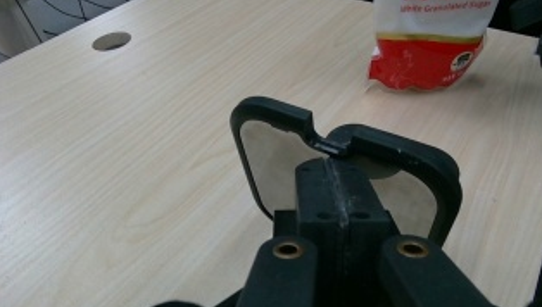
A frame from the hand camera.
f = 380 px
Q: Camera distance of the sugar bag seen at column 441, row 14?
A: around 30.2 centimeters
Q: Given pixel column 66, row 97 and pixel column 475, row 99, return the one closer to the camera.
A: pixel column 475, row 99
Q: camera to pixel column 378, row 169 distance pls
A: around 12.8 centimeters
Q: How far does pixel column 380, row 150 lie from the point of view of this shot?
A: around 12.0 centimeters
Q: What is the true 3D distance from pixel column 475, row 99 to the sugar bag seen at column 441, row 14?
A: around 9.6 centimeters
